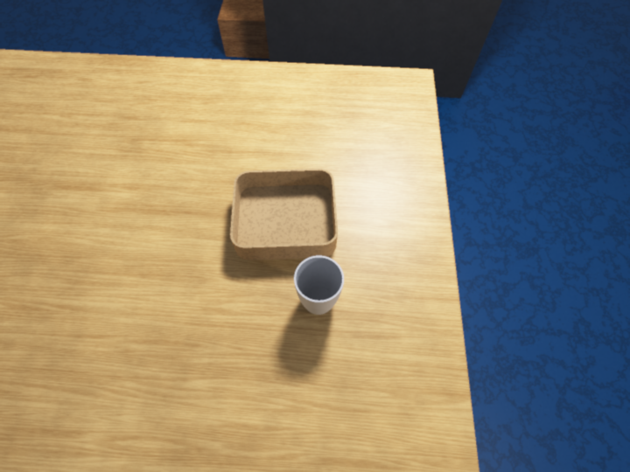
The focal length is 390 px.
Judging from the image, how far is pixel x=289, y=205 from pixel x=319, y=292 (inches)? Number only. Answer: 5
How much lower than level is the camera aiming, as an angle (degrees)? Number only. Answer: 62
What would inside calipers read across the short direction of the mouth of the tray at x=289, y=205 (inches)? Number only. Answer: 4
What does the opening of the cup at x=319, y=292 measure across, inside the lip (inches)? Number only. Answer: 2
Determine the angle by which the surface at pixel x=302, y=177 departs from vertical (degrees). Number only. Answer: 0
